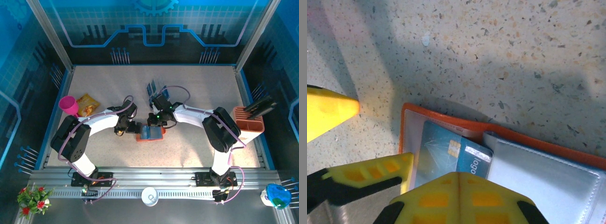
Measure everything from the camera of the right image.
Q1. Straight-line distance, the open wallet at x=526, y=138 to pixel x=359, y=90? Use a full sentence.
A1. From the open wallet at x=526, y=138 to pixel x=359, y=90 it is 6.6 in.

Q2. For pixel x=415, y=23 and the open wallet at x=526, y=138, which is farther from the camera? Use a full sentence.
A2. In terms of distance to the camera, between pixel x=415, y=23 and the open wallet at x=526, y=138 the larger belongs to pixel x=415, y=23.

Q3. Q: distance between pixel x=544, y=42 and pixel x=384, y=144? Use a full sentence.
A3. distance from pixel x=544, y=42 to pixel x=384, y=144 is roughly 6.4 in

Q4. Identify whichever of pixel x=544, y=42 and pixel x=384, y=144 lies farther from the camera. Use a full sentence.
A4. Given pixel x=544, y=42 and pixel x=384, y=144, the farther one from the lens is pixel x=384, y=144.

Q5. Seen from the camera, which is farther off, pixel x=554, y=53 or pixel x=332, y=71? Use a full sentence.
A5. Of pixel x=554, y=53 and pixel x=332, y=71, the one farther from the camera is pixel x=332, y=71.

Q6. Work out how far pixel x=332, y=71 is from pixel x=464, y=58. Use a full sentence.
A6. The distance separating pixel x=332, y=71 and pixel x=464, y=58 is roughly 6.8 in.

Q7. Which of pixel x=464, y=58 and pixel x=359, y=90 is at the greater distance from the camera? Use a full sentence.
A7. Comparing pixel x=464, y=58 with pixel x=359, y=90, the object at greater depth is pixel x=359, y=90.

